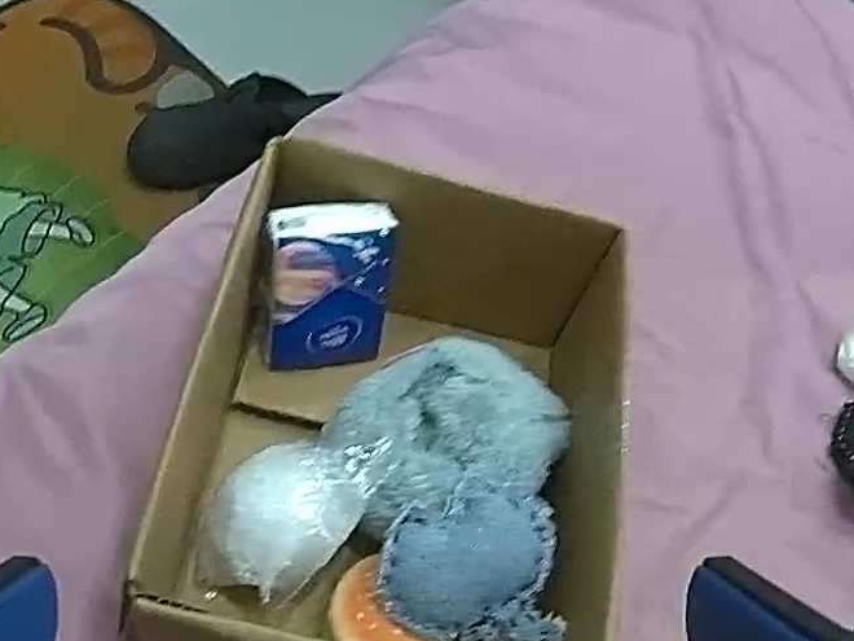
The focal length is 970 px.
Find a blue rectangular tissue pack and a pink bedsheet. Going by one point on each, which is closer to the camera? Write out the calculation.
Blue rectangular tissue pack: at (331, 251), depth ≈ 38.1 cm
Pink bedsheet: at (799, 170), depth ≈ 56.4 cm
Depths: 38.1 < 56.4
Answer: blue rectangular tissue pack
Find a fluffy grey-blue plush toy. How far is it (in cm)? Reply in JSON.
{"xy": [453, 409], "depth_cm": 35.7}
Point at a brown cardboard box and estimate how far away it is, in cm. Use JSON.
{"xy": [518, 275], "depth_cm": 41.7}
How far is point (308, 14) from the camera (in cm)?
134.6
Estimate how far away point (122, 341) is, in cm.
41.5
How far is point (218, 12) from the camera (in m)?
1.31
